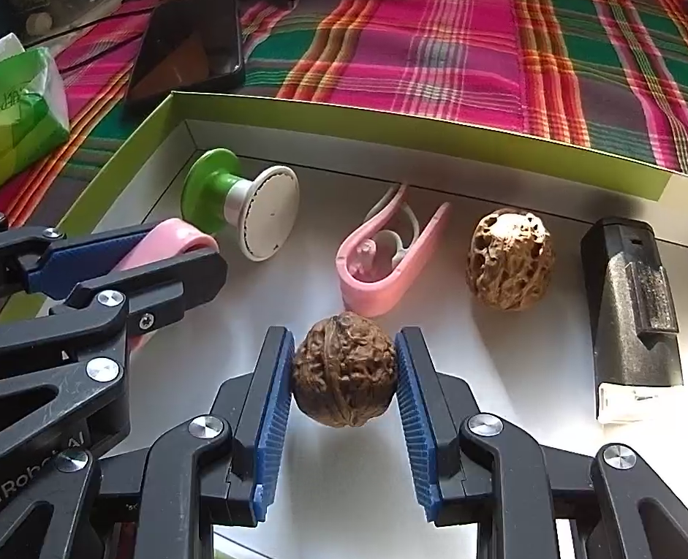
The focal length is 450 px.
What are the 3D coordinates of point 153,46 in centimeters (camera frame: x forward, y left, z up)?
(26.0, 13.3, 15.8)

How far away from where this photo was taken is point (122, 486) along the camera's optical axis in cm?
6.7

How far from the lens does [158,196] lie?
0.186m

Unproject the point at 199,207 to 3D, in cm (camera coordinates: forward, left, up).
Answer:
(15.4, 5.2, 2.5)

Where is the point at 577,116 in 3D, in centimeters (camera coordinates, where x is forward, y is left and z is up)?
(19.2, -11.7, 7.8)

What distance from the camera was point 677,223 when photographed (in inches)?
5.31

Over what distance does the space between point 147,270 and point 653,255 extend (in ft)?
0.520

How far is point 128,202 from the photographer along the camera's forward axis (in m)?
0.170

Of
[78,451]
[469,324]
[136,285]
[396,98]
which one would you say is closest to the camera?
[78,451]

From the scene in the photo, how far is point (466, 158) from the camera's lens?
153mm

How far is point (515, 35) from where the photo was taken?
240 mm

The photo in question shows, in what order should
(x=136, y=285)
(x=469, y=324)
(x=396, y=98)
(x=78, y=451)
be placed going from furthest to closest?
(x=396, y=98) > (x=469, y=324) > (x=136, y=285) > (x=78, y=451)

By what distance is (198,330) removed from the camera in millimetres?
152

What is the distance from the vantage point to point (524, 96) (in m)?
0.202

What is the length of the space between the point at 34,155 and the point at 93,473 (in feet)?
0.767

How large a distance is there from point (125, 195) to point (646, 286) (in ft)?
0.639

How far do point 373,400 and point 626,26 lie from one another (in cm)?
32.0

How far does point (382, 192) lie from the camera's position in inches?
6.86

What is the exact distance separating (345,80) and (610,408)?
197 millimetres

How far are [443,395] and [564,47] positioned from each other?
245 mm

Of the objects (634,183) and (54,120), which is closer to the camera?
(634,183)

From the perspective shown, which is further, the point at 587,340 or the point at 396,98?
the point at 396,98

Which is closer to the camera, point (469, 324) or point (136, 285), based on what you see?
point (136, 285)
